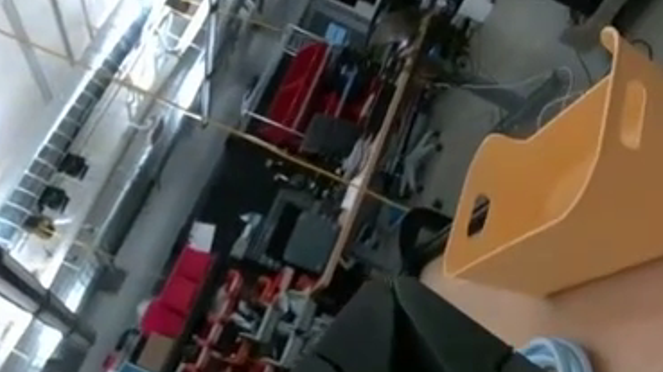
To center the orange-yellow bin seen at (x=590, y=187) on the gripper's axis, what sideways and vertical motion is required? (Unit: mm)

right: 129 / down: 49

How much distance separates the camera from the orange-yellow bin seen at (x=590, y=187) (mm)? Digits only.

316

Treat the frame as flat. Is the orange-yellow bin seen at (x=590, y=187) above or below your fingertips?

above

